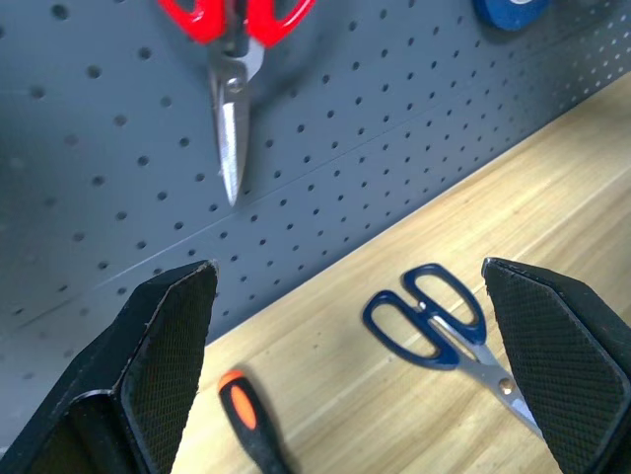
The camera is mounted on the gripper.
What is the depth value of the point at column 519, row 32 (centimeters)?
32.9 centimeters
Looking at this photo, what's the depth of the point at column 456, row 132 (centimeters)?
36.6 centimeters
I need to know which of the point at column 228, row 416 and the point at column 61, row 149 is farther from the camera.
The point at column 228, row 416
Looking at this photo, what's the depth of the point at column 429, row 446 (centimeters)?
23.8 centimeters
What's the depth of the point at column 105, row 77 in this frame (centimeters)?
18.0 centimeters
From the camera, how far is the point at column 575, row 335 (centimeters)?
6.8 centimeters
